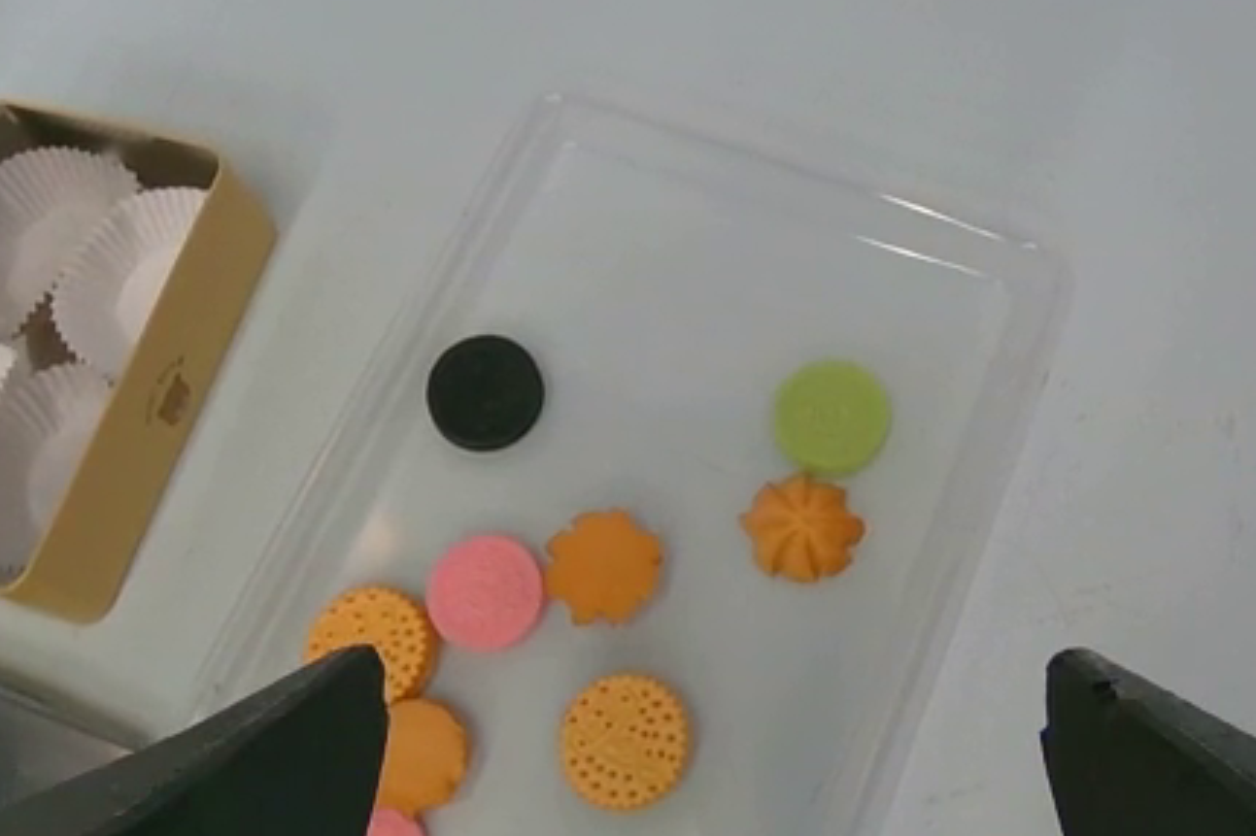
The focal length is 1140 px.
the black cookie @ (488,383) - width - 4.6 centimeters
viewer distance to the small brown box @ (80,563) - 41.5 centimeters
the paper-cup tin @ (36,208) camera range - 47.6 centimeters
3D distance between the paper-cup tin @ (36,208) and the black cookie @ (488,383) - 21.5 centimeters
